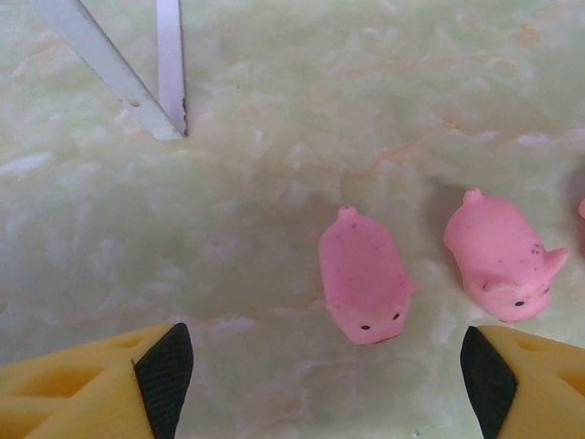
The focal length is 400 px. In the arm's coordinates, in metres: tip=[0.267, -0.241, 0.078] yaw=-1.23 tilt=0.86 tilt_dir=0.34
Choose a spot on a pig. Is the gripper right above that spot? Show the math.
Pig: pixel (365, 278)
Where the gripper would land: (327, 328)
Error right in the picture ≈ 0.013 m
Error up in the picture ≈ 0.017 m
Picture right, in the arm's axes = (cos(yaw), sin(yaw)) = (cos(-1.23), sin(-1.23)) = (0.334, -0.942)
Picture up, in the arm's axes = (-sin(yaw), cos(yaw)) = (0.942, 0.334)
Move = error right × picture right + error up × picture up = 0.013 × (0.334, -0.942) + 0.017 × (0.942, 0.334) = (0.020, -0.007) m
Goal = tip + move = (0.267, -0.241) + (0.020, -0.007) = (0.287, -0.248) m
Length of the move = √(0.020² + (-0.007)²) = 0.021 m
Lined up (within 0.02 m)? 0.021 ≥ 0.02, so no
